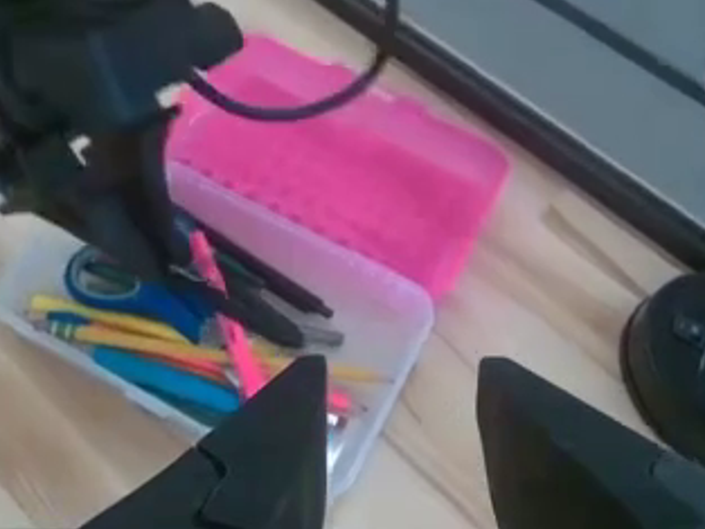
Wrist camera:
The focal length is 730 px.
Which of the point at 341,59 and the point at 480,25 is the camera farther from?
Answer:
point at 480,25
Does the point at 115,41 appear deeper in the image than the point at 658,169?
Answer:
no
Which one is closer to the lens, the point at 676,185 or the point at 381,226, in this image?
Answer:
point at 381,226
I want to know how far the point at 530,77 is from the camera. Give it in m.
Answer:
1.91
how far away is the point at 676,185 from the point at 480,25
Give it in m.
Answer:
0.67
